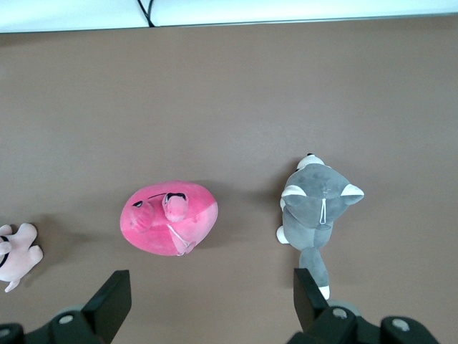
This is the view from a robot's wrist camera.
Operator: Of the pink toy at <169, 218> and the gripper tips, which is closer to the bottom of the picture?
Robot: the gripper tips
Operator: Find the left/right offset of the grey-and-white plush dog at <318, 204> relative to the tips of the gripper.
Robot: 16.2 cm to the right
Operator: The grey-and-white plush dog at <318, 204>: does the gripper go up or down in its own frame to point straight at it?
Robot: down
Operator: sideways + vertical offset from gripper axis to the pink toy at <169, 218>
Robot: 8.7 cm to the left and 4.9 cm down
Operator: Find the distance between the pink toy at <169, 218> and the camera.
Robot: about 45.4 cm
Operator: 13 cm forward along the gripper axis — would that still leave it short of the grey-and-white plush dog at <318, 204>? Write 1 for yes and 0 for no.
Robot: 1
